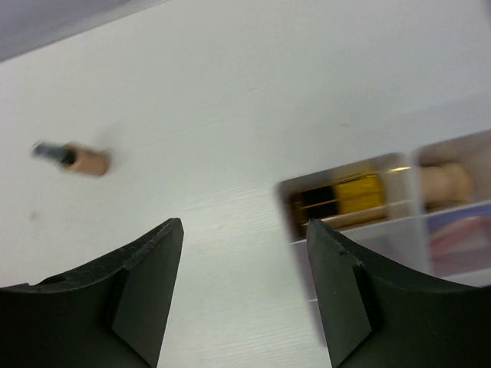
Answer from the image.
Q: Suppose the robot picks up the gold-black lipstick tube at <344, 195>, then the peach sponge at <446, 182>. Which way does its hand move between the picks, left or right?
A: Right.
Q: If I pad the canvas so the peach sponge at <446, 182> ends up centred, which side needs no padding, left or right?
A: Left.
